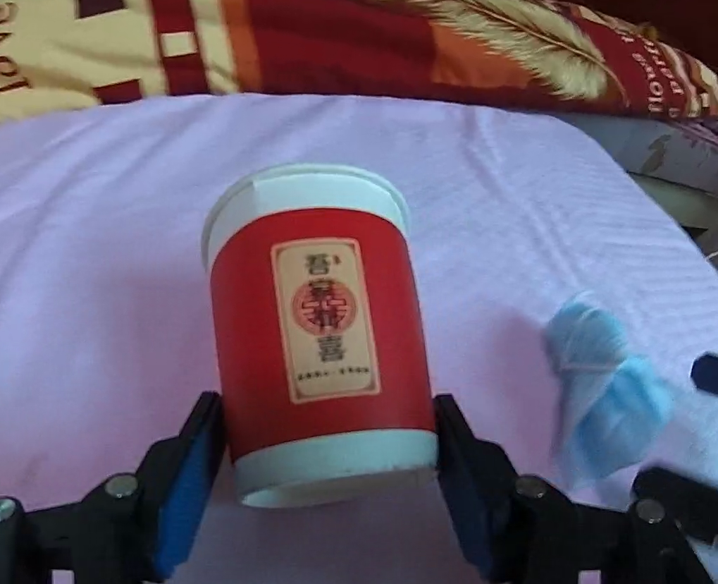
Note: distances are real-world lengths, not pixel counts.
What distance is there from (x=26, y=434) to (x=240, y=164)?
18.2cm

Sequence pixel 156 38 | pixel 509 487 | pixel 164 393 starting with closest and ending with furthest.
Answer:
pixel 509 487, pixel 164 393, pixel 156 38

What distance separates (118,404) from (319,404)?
8.6 cm

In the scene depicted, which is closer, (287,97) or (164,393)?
(164,393)

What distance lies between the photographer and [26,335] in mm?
135

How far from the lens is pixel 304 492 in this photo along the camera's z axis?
0.301 feet

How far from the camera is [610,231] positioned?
0.26 meters

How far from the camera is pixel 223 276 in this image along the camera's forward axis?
0.11m

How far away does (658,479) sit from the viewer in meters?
0.10

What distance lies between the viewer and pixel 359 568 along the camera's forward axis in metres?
0.11

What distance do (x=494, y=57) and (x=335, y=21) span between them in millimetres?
156

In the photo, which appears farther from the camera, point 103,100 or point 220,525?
point 103,100

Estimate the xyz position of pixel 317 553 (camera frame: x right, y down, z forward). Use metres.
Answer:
(-0.011, 0.077, 0.110)

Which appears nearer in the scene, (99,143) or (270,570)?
(270,570)

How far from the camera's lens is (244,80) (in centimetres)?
31.5

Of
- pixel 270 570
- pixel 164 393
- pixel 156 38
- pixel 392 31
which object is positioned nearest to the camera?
pixel 270 570

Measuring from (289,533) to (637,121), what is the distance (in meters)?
0.63

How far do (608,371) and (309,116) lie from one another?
252mm

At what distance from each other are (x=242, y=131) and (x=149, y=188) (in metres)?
0.08

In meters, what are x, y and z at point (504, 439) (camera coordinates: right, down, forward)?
(0.054, 0.053, 0.145)

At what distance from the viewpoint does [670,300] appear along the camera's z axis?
0.724 feet

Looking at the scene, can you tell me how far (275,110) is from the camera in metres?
0.29

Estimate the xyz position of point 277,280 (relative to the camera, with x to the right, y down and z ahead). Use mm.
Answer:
(-19, -3, 99)
